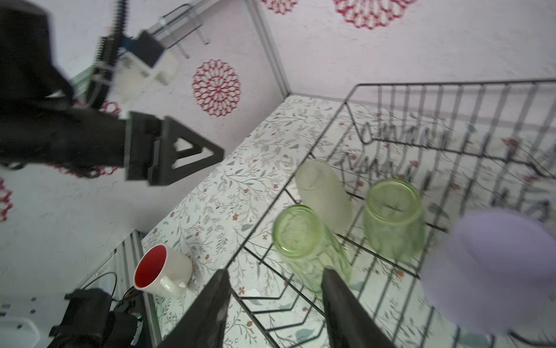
Should the camera pan left to bring the white mug to the centre of the shot?
Yes.
The gripper is over the lilac tumbler @ column 489, row 273 and must go to the frosted tumbler @ column 321, row 190. Which way across the image should it move, left or right?
Left.
If a depth image from this camera shows near things brighter, would the lilac tumbler @ column 489, row 273 appear darker than the white mug?
No.
If this image were projected onto a see-through screen, is the white mug on the right or left for viewers on the projector's side?
Left.
Listing the frosted tumbler @ column 321, row 190 and the lilac tumbler @ column 489, row 273 by position from left to right, someone accidentally reversed the order. Which ended up last, the lilac tumbler @ column 489, row 273 or the frosted tumbler @ column 321, row 190?
The frosted tumbler.
